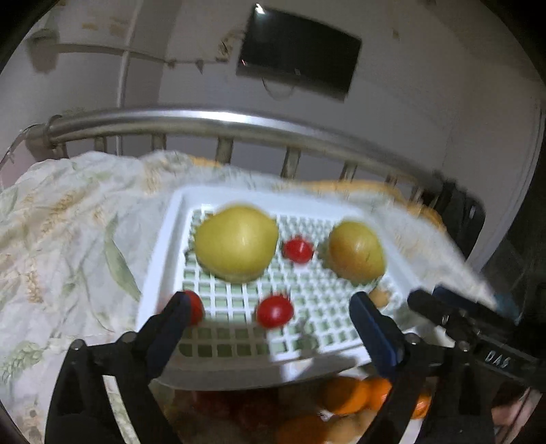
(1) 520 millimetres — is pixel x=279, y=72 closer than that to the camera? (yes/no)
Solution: no
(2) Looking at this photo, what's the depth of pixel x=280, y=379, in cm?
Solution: 11.4 centimetres
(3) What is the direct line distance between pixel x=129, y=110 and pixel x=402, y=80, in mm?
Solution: 1820 millimetres
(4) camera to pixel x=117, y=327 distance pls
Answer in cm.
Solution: 13.1 centimetres
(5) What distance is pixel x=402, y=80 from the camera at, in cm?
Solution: 105.7 centimetres
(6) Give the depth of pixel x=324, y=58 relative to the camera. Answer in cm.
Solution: 93.3 centimetres
